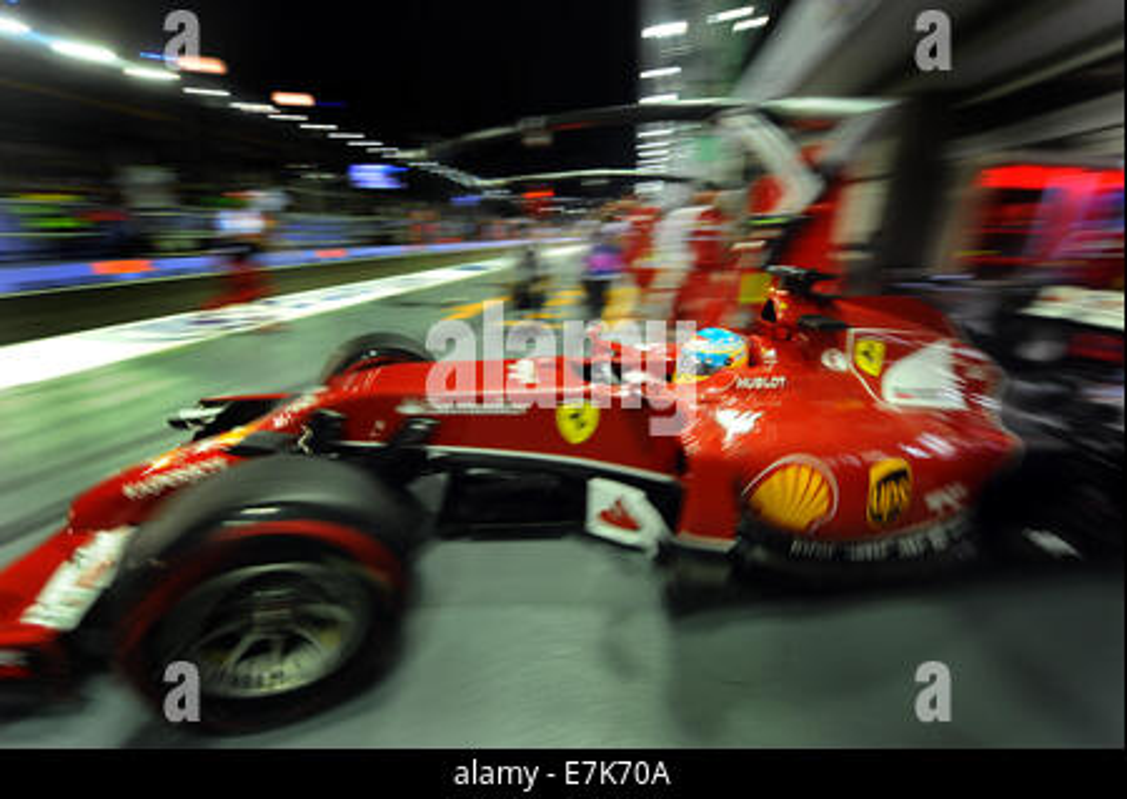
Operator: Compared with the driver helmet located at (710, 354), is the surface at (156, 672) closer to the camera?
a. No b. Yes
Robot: b
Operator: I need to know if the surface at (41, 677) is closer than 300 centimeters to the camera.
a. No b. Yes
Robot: b
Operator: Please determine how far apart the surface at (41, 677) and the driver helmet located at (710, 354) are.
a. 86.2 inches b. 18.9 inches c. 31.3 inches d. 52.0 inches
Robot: a
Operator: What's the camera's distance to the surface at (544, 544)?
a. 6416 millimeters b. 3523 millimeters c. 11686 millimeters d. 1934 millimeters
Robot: d
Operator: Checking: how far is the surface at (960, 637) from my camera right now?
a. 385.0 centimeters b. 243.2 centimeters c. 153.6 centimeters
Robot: c
